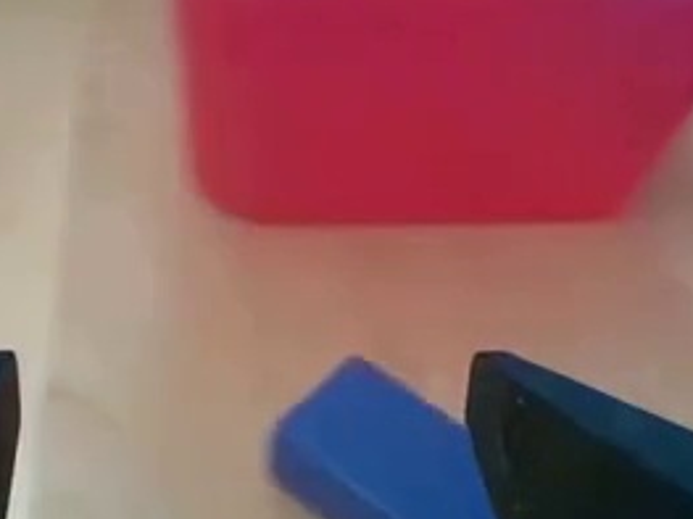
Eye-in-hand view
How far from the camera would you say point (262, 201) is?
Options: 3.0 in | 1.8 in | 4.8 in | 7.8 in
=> 7.8 in
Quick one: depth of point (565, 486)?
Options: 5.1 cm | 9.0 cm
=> 9.0 cm
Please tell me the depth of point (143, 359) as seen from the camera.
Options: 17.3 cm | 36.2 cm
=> 17.3 cm
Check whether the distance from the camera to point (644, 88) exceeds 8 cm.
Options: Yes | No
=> Yes
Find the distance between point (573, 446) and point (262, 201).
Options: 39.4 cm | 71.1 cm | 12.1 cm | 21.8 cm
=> 12.1 cm
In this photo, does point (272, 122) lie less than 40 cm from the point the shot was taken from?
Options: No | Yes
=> Yes
